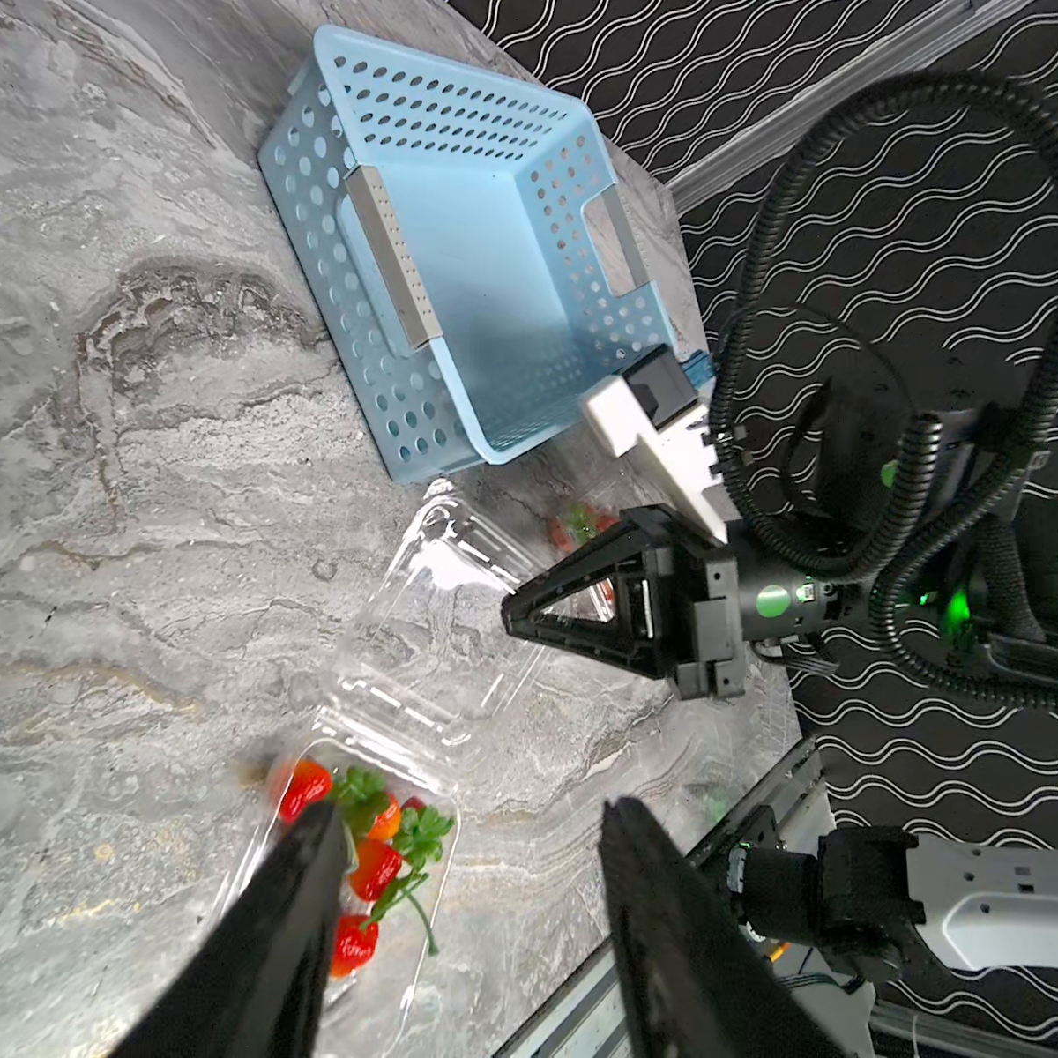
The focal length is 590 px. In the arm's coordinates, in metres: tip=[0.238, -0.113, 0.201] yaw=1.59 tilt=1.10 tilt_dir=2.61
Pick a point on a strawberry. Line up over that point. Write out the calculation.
Strawberry: pixel (353, 960)
Where the gripper would land: (108, 795)
Offset right in the picture ≈ 0.105 m
Offset up in the picture ≈ -0.064 m
Picture right, in the arm's axes = (cos(yaw), sin(yaw)) = (cos(1.59), sin(1.59)) = (-0.019, 1.000)
Picture up, in the arm's axes = (-sin(yaw), cos(yaw)) = (-1.000, -0.019)
Move = offset right * picture right + offset up * picture up = 0.105 * (-0.019, 1.000) + (-0.064) * (-1.000, -0.019) = (0.062, 0.106) m
New position = tip + move = (0.238, -0.113) + (0.062, 0.106) = (0.300, -0.007) m
Length of the move = sqrt(0.062^2 + 0.106^2) = 0.123 m
Lined up to begin with (within 0.02 m)? 0.123 >= 0.02, so no
